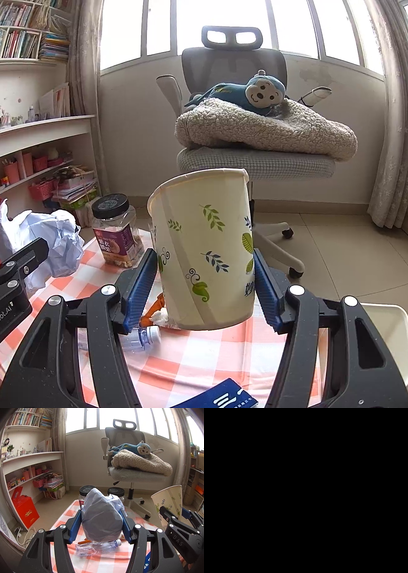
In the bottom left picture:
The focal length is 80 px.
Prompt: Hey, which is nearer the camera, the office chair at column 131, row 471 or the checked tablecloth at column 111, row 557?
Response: The checked tablecloth

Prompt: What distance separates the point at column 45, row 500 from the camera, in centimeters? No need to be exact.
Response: About 110 centimeters

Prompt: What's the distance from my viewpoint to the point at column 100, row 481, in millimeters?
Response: About 1309 millimeters

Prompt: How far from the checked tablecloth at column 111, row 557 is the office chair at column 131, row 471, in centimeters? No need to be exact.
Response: About 48 centimeters

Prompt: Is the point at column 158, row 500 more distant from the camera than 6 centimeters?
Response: Yes

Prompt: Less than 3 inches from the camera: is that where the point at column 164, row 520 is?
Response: No

